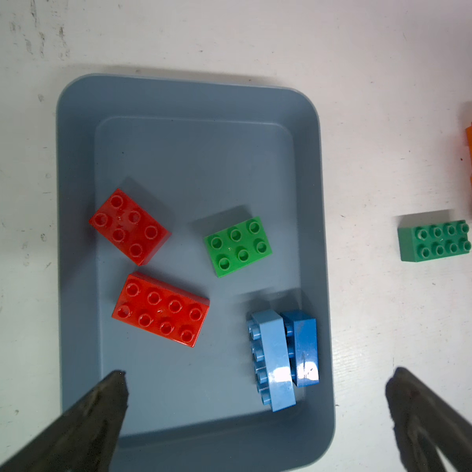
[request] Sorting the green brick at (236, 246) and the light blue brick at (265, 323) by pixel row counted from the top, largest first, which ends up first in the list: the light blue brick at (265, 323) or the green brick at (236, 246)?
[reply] the light blue brick
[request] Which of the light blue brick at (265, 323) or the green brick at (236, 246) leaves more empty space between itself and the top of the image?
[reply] the light blue brick
